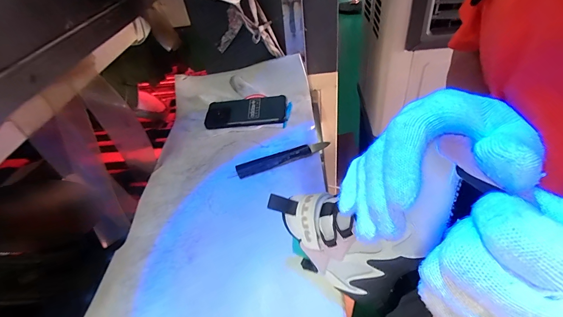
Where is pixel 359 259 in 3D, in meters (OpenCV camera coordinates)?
(0.066, 0.085, 0.249)

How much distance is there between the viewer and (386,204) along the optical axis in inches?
7.57

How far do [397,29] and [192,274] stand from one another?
2.215 ft

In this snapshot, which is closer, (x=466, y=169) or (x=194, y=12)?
(x=466, y=169)

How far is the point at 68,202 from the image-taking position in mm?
510

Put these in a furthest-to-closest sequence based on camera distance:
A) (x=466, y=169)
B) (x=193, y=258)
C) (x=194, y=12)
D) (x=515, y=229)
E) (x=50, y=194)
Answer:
(x=194, y=12) > (x=50, y=194) > (x=193, y=258) > (x=466, y=169) > (x=515, y=229)

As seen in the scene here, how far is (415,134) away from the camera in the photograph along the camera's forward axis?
18.0cm

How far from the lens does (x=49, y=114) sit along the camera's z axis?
1.044 feet

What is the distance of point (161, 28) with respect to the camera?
0.575m

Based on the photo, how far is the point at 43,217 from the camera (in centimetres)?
50.1

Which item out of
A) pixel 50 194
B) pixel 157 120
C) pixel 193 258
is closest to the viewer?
pixel 193 258

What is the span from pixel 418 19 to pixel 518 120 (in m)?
0.566

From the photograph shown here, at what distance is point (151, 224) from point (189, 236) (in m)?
0.067

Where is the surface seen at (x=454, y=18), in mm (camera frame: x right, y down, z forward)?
(393, -318, 671)

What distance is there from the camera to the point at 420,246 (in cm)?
19.4

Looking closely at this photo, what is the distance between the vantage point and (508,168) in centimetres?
15.1

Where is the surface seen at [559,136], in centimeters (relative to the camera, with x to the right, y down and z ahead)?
(17.9, -1.4, 18.9)

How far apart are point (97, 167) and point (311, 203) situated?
39.1 cm

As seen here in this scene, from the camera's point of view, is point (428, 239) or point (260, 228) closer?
point (428, 239)

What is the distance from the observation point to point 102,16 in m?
0.416

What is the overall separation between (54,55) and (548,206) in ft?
1.539

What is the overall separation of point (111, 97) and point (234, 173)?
21.1cm
